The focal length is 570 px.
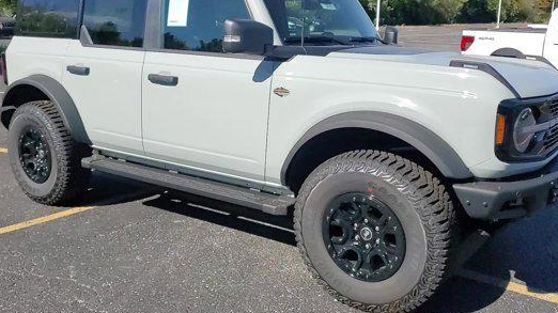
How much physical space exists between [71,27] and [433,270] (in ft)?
11.8

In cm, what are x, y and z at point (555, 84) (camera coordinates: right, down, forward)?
(165, -43, 339)

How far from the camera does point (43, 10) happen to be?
5161 millimetres

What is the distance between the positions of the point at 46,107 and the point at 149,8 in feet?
4.56

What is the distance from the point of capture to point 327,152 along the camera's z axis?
3.69 m

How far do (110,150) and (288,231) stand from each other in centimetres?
156

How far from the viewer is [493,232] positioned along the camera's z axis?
3589 millimetres

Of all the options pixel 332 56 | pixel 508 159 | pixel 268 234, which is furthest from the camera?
pixel 268 234

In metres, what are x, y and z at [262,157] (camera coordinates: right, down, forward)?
(-0.11, 0.01, 3.67)

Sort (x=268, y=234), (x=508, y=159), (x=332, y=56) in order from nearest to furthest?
(x=508, y=159) < (x=332, y=56) < (x=268, y=234)

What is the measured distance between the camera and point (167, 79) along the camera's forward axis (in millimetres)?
4017

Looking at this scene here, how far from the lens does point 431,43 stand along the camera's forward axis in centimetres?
3088

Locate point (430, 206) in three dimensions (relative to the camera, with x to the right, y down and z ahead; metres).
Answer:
(0.80, 0.26, 3.01)

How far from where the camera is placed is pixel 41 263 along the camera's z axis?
3892 millimetres

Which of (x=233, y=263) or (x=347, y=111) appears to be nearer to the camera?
(x=347, y=111)

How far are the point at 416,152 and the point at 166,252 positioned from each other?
189 cm

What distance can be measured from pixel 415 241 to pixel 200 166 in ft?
5.42

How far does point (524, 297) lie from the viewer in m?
3.52

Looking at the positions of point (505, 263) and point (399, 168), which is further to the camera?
point (505, 263)

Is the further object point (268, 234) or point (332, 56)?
point (268, 234)

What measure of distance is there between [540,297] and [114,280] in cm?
265

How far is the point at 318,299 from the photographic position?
346cm

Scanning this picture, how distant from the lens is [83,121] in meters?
4.70
